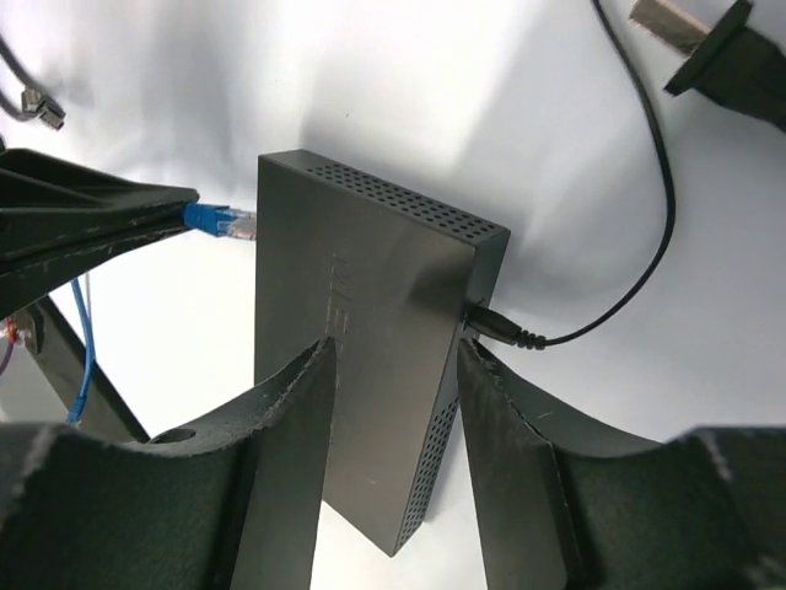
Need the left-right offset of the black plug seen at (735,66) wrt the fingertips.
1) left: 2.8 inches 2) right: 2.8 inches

2

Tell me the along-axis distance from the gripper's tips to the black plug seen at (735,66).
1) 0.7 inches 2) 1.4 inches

1

